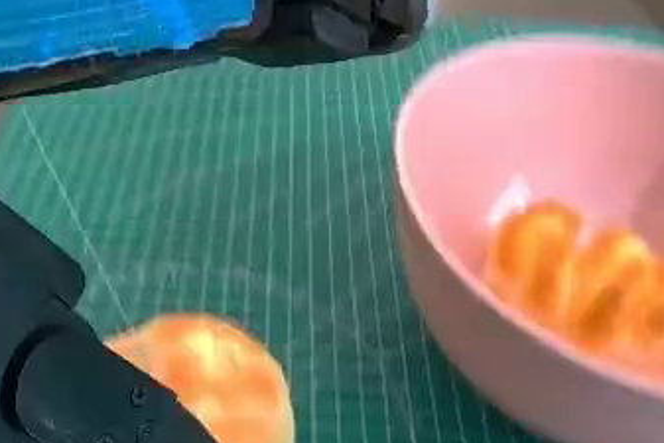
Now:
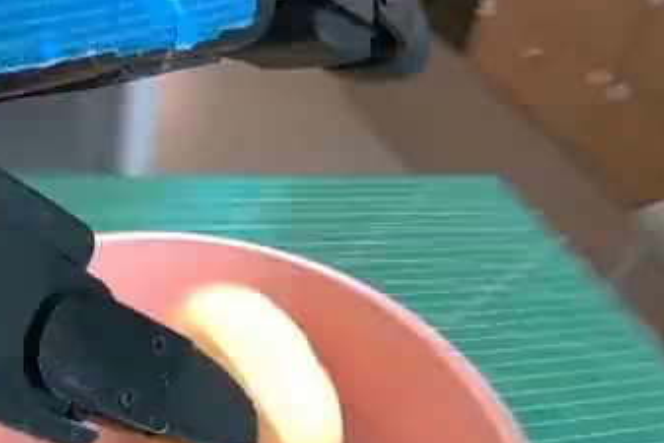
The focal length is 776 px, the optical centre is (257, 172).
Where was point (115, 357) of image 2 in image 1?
on the gripper
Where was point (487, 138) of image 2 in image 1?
out of view
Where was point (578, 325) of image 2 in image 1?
out of view
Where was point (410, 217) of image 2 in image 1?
out of view
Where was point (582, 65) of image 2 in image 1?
out of view
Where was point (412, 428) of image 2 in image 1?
out of view
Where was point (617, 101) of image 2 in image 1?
out of view
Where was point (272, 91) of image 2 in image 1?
out of view
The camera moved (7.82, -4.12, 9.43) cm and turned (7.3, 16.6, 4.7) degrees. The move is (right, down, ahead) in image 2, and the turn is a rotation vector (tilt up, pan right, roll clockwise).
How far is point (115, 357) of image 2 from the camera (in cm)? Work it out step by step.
Same point in image 1: it moves with the camera, so can't triangulate
Estimated depth ≈ 10.9 cm
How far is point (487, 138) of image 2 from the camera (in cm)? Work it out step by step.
Same point in image 1: out of view, so can't triangulate
Estimated depth ≈ 201.8 cm
